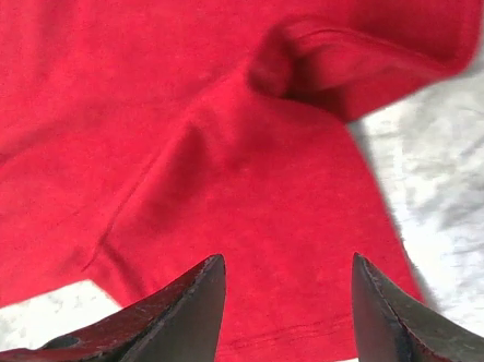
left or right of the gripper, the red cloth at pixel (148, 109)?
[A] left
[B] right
A
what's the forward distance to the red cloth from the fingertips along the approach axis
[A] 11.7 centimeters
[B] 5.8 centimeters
A
